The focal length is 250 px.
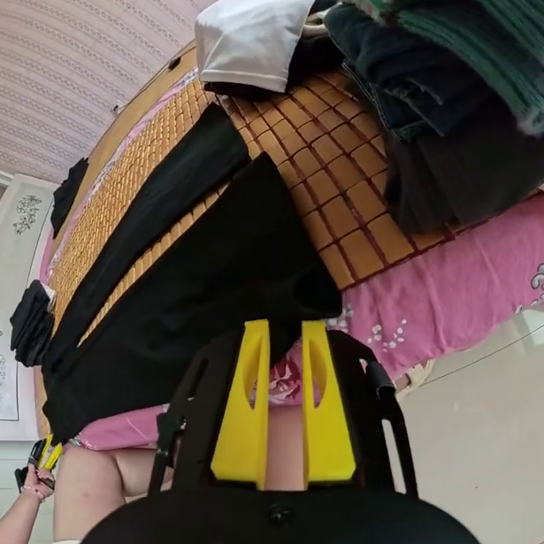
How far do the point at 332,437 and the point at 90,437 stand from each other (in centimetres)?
59.3

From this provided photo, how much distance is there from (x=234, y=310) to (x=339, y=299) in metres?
0.10

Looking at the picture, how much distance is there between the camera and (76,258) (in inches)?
26.91

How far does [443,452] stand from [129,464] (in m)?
0.82

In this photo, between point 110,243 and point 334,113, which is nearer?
point 334,113

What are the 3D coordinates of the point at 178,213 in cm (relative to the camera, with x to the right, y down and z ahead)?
(-12.6, -8.2, 32.4)

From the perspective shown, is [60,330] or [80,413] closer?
[80,413]

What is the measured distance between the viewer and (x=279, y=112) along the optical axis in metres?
0.29

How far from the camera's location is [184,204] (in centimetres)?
32.2

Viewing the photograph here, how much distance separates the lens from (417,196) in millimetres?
141

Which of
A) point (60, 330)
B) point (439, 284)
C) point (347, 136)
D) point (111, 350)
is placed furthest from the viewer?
point (60, 330)

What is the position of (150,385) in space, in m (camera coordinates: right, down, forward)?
(-0.149, 0.130, 0.258)

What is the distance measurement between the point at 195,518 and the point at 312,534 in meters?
0.03

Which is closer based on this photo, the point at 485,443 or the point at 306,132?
the point at 306,132

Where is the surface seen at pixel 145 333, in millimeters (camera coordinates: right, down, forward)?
(-160, 71, 283)

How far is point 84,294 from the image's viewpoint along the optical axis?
1.622ft

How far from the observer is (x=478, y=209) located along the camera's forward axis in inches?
4.46

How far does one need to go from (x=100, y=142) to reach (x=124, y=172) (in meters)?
1.21

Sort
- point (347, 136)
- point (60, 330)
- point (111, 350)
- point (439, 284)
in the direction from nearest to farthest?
point (439, 284) → point (347, 136) → point (111, 350) → point (60, 330)

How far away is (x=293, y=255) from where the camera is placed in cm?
20.3

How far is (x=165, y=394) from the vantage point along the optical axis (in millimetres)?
243

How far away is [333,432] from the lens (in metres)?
0.06

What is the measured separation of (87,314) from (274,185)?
0.48 metres
